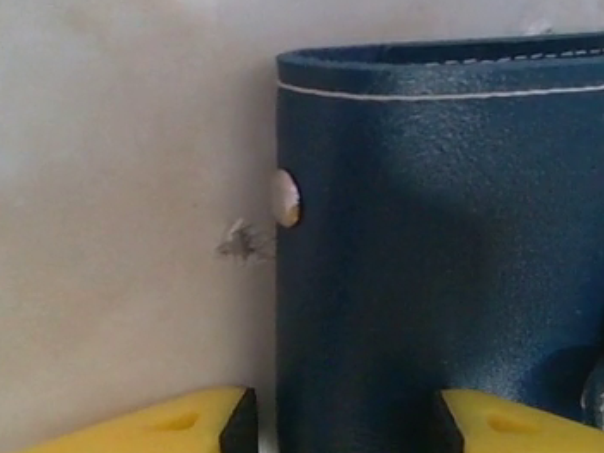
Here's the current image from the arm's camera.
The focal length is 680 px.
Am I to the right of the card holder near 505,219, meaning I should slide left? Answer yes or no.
No.
